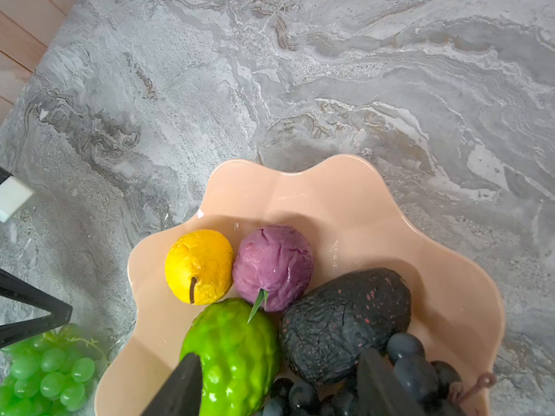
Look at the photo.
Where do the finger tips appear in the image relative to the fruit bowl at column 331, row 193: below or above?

In the image, the finger tips are below the fruit bowl at column 331, row 193.

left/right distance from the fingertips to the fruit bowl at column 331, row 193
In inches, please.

I'd say 1.6 inches to the right.

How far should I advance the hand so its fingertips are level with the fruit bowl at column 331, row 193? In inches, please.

5.0 inches ahead.

